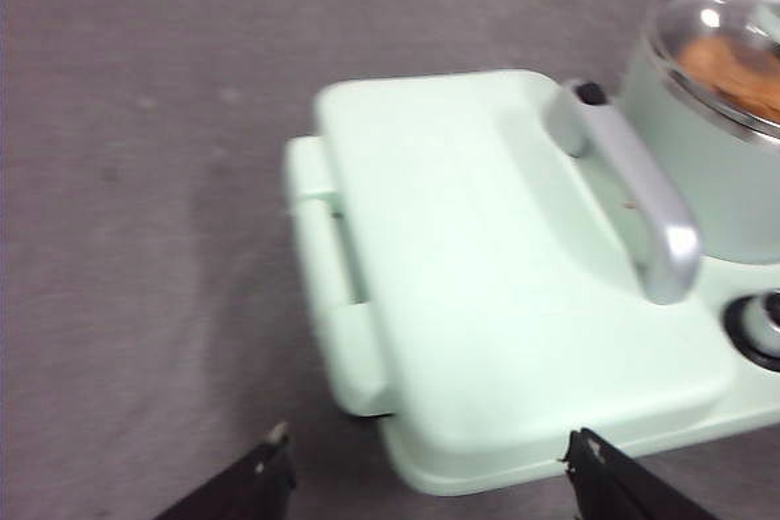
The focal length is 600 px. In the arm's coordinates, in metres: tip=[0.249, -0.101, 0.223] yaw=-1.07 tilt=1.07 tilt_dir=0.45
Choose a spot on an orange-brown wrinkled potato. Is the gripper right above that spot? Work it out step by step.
Orange-brown wrinkled potato: at (756, 77)
Spot straight below the gripper: below the image
Error right in the image ≈ 0.198 m
Error up in the image ≈ 0.278 m
Image right, in the arm's axes = (cos(yaw), sin(yaw)) = (cos(-1.07), sin(-1.07)) = (0.480, -0.877)
Image up, in the arm's axes = (-sin(yaw), cos(yaw)) = (0.877, 0.480)
Move = error right × image right + error up × image up = 0.198 × (0.480, -0.877) + 0.278 × (0.877, 0.480) = (0.339, -0.040) m
New position = tip + move = (0.249, -0.101) + (0.339, -0.040) = (0.588, -0.141) m
Length of the move = √(0.339² + (-0.040)²) = 0.341 m
Lined up (within 0.02 m)? 0.341 ≥ 0.02, so no
